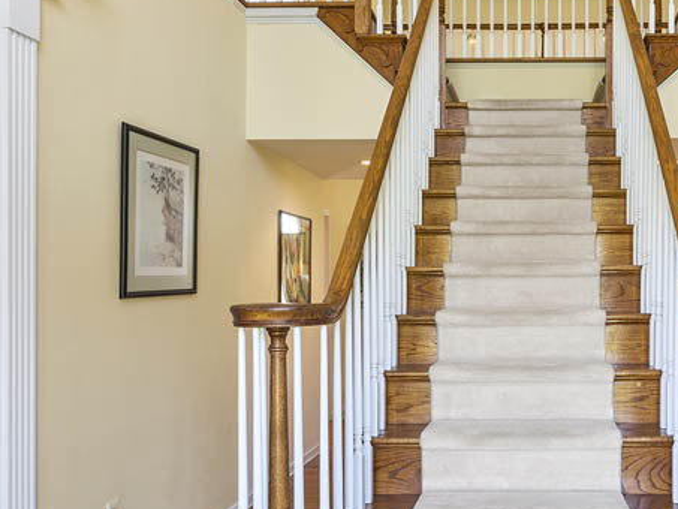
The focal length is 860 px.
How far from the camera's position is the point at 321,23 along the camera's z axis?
15.7ft

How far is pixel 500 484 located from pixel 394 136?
1.35m

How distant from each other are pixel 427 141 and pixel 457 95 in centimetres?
159

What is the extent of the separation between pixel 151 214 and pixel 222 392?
3.95 feet

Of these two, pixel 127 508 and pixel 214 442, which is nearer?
pixel 127 508

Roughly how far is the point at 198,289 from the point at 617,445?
7.14 feet

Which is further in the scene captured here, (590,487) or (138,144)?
(138,144)

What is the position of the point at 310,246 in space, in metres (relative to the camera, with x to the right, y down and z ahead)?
(-0.16, -0.05, 6.20)

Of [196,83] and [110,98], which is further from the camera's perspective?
[196,83]

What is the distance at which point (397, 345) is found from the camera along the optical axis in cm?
339

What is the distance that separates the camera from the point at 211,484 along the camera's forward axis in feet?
14.4

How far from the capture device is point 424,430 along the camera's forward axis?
9.62 feet

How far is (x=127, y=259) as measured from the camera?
351cm

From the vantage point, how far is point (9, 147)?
9.24ft

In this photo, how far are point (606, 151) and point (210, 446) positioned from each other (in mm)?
2541

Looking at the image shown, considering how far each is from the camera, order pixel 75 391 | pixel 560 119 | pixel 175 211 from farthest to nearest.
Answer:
1. pixel 560 119
2. pixel 175 211
3. pixel 75 391

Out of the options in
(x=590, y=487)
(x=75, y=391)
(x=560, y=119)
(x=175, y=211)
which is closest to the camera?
(x=590, y=487)

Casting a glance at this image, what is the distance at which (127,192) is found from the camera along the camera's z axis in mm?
3491

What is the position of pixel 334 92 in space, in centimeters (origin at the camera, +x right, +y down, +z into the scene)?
(1, -87, 475)

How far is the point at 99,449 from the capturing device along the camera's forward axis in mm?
3338

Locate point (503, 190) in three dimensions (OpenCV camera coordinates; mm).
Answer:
(844, -321, 4315)

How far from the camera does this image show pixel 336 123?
474 cm

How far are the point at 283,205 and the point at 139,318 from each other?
1975 millimetres
